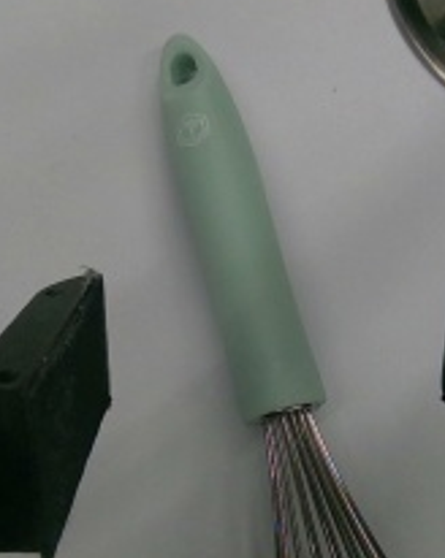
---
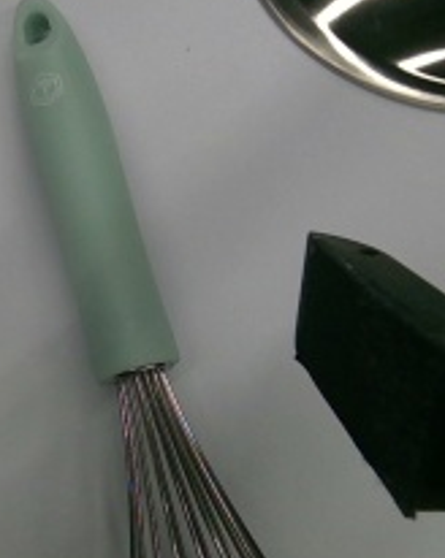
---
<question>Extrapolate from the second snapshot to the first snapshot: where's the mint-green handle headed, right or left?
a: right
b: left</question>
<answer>a</answer>
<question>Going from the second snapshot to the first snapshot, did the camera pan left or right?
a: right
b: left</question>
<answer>b</answer>
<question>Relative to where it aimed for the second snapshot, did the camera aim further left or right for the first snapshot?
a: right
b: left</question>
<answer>b</answer>
